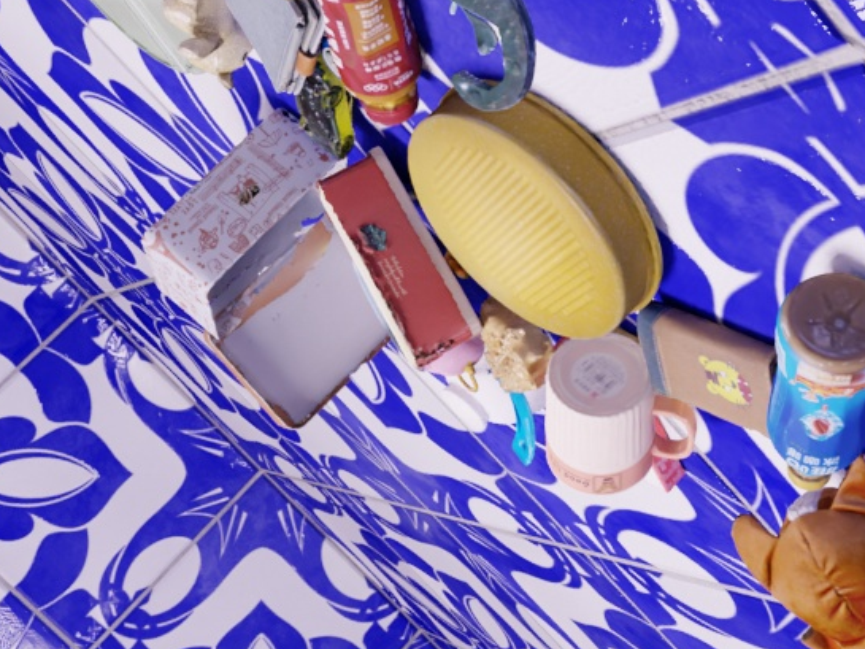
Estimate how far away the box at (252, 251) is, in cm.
131.1
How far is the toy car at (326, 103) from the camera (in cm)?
113.4
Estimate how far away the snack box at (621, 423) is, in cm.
121.0
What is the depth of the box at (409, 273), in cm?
115.8
